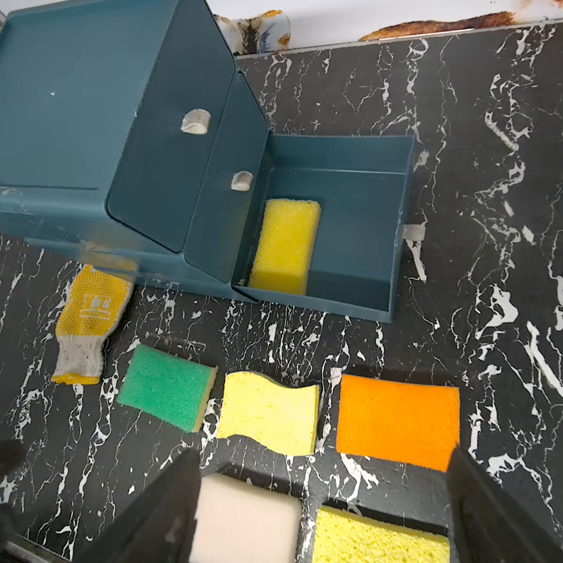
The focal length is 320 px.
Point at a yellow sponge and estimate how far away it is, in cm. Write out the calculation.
Position in the image: (284, 246)
Edges: (276, 291), (293, 200)
Span in the image = √((293 − 276)² + (291 − 200)²) = 93 px
True span ≈ 11.1 cm
Distance from the camera = focal length × true span ÷ span in the image = 320 × 11.1 ÷ 93 = 38.2 cm
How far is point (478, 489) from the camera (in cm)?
7.4
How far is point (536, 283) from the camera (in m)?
0.33
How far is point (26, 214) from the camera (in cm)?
22.3
